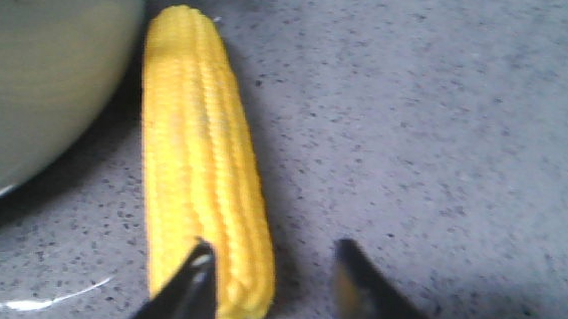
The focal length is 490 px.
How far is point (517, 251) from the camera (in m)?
0.214
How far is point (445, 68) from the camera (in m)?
0.263
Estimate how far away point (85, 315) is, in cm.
21.7
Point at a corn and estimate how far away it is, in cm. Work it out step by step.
Pixel: (200, 163)
Edges: (143, 171), (254, 166)
Apparent size = sqrt((254 - 143)**2 + (171 - 166)**2) = 111 px
Physical size ~ 4.6 cm
Distance from the camera = focal length * physical size / apparent size = 490 * 4.6 / 111 = 20.3 cm
